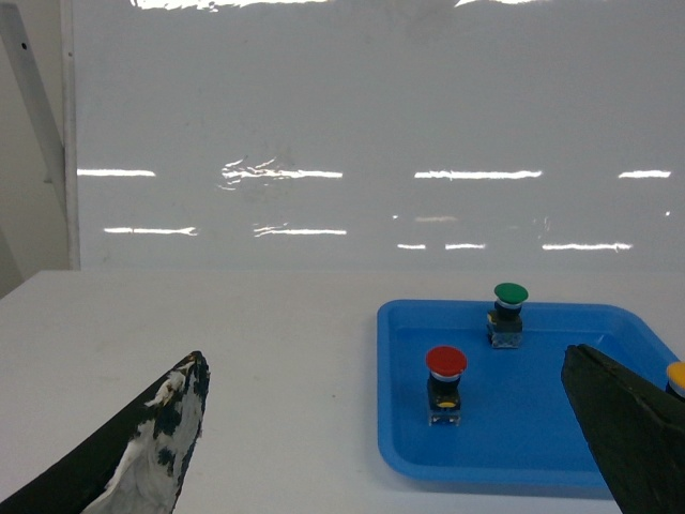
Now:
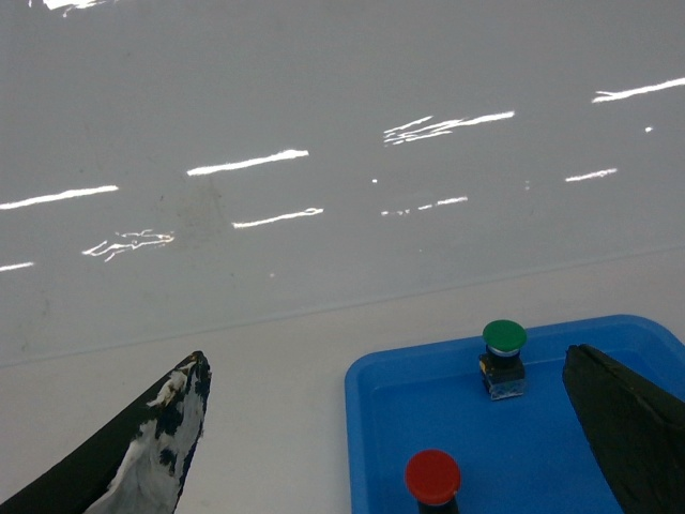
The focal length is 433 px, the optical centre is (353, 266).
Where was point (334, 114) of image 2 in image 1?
[399, 114]
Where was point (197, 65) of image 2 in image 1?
[299, 57]
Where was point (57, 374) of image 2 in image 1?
[131, 284]
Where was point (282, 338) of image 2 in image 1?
[323, 287]
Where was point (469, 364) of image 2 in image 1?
[476, 322]
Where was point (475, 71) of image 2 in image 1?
[518, 100]
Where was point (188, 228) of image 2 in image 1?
[262, 185]
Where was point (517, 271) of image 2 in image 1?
[525, 270]
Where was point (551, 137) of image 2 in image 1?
[571, 164]
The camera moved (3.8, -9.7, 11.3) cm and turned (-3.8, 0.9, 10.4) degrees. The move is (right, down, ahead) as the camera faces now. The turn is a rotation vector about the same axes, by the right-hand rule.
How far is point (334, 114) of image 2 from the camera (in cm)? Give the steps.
Same point in image 1: (399, 114)
Lens distortion: small
Corrected for the turn = (399, 114) rotated by (3.8, -0.9, -10.4) degrees = (362, 76)
Disparity in y = 76 - 114 = -38 px
Pixels from centre = 76 - 266 = -190 px
Depth = (focal length · move down - pixels from centre · move ahead) / disparity = (433 · (-9.7) - (-190) · 11.3) / (-38) = (-4200.1 - (-2147)) / (-38) = -2053.1 / (-38) = 54.0 cm
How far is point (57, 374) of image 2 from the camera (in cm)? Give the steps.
Same point in image 1: (131, 284)
Lens distortion: small
Corrected for the turn = (131, 284) rotated by (3.8, -0.9, -10.4) degrees = (128, 296)
Disparity in y = 296 - 374 = -78 px
Pixels from centre = 296 - 266 = 30 px
Depth = (focal length · move down - pixels from centre · move ahead) / disparity = (433 · (-9.7) - 30 · 11.3) / (-78) = (-4200.1 - 339) / (-78) = -4539.1 / (-78) = 58.2 cm
